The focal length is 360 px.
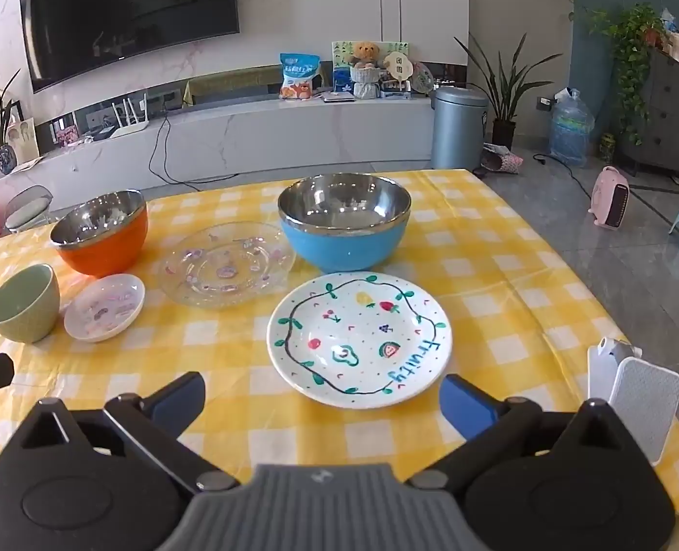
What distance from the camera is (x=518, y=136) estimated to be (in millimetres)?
1960

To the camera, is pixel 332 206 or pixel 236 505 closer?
pixel 236 505

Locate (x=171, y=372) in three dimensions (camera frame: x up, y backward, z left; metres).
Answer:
(-0.077, -0.264, 0.135)

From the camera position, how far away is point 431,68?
1.682 m

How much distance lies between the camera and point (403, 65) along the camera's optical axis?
1.599 m

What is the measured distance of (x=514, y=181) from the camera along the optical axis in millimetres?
1576

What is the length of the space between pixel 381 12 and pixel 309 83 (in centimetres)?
54.5

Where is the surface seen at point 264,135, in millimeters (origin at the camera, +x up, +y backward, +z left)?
(648, -1563, 336)

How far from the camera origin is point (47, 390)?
237 millimetres

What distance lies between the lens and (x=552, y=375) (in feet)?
0.822

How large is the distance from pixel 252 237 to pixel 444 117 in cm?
136.1

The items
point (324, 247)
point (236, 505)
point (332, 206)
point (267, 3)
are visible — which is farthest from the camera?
point (267, 3)

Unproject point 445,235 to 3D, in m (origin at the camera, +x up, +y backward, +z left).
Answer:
(0.047, -0.414, -0.124)

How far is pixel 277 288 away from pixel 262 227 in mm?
117

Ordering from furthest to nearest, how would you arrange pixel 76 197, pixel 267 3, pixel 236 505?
pixel 76 197 > pixel 267 3 > pixel 236 505

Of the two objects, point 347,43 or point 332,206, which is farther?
point 347,43

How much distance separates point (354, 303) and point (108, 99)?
1974mm

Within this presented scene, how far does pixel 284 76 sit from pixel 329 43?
0.940ft

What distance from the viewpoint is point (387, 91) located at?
162.0cm

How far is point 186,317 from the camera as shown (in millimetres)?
313

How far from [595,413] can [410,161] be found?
5.824 feet

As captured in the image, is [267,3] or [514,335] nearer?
[514,335]

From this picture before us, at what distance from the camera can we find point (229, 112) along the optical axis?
1.501 metres
